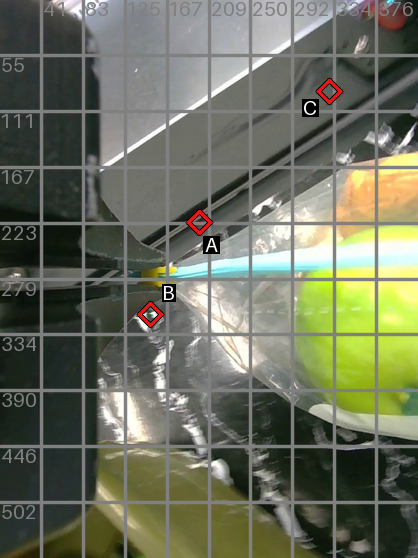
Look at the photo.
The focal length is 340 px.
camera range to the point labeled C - 35.0 centimeters
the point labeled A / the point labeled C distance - 19.3 centimeters
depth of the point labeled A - 34.3 centimeters
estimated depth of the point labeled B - 32.0 centimeters
